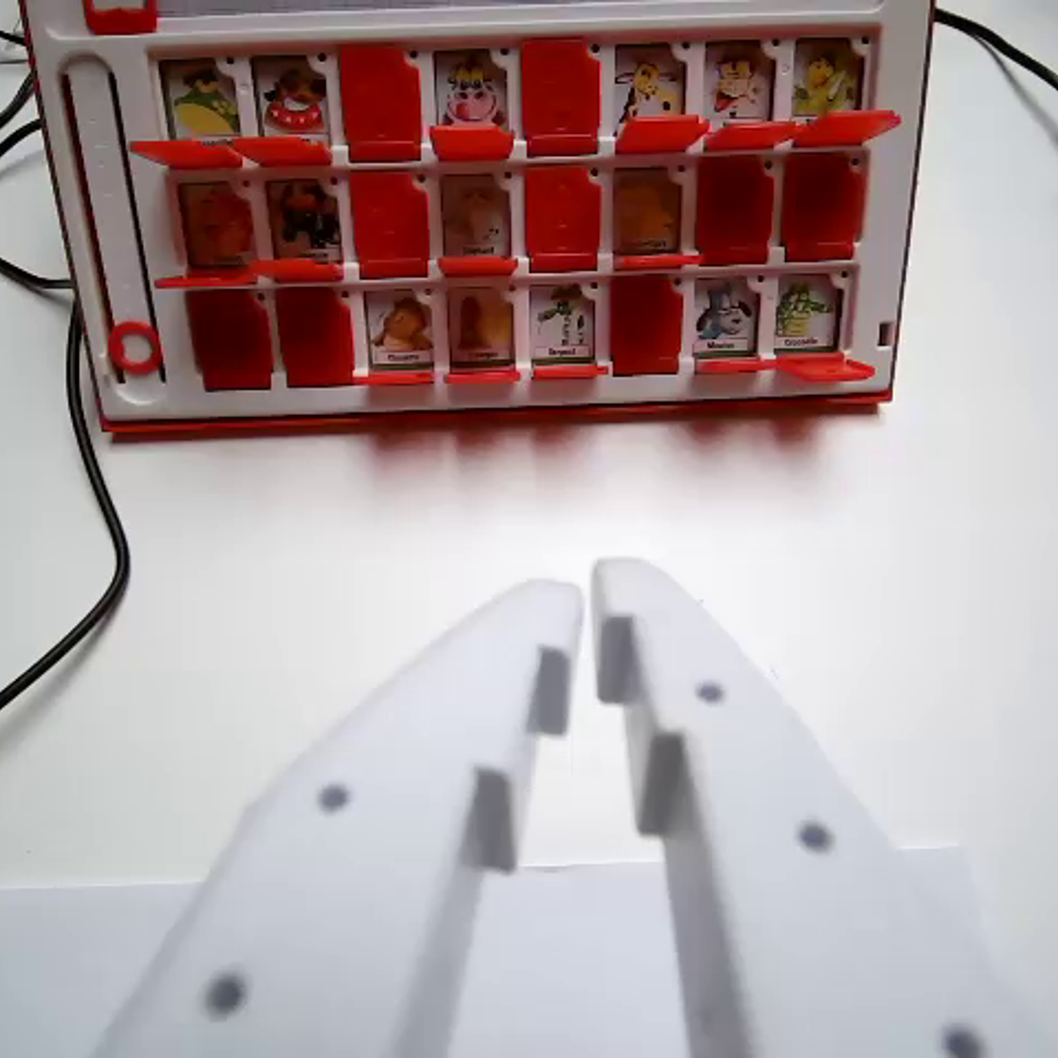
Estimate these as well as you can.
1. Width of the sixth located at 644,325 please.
2.6 cm
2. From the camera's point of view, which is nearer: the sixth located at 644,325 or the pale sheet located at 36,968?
the pale sheet
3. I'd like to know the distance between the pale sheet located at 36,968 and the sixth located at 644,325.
28.2 cm
